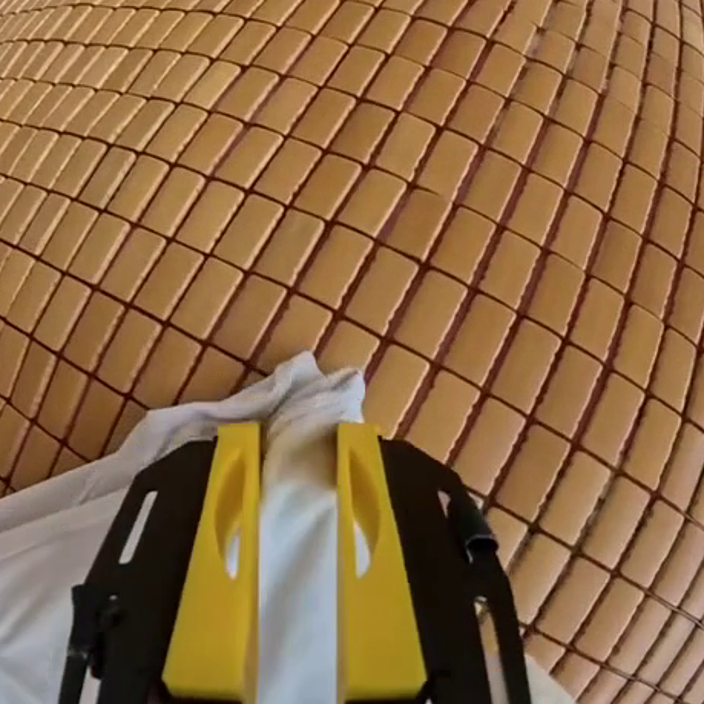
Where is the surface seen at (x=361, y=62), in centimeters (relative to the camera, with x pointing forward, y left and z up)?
(22.7, -1.1, 16.9)

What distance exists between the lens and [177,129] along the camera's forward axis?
0.220 meters

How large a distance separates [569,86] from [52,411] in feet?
1.134

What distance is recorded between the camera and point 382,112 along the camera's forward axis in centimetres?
21.8

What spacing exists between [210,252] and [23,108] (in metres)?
0.217

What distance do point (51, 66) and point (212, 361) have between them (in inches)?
11.10

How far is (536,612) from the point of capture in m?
0.169

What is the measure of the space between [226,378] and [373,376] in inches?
2.62

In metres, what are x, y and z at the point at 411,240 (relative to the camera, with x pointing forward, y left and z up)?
(0.203, -0.029, 0.053)

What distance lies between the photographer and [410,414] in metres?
0.187

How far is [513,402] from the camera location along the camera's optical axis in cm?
18.7

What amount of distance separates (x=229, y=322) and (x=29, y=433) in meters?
0.127

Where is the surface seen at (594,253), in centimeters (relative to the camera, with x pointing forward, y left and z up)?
(20.1, -12.2, 5.2)

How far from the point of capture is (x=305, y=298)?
199 mm

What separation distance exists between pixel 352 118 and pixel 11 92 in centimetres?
27.1

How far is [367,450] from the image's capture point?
0.105m

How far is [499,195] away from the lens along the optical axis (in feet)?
0.680

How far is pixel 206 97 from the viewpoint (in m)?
0.225
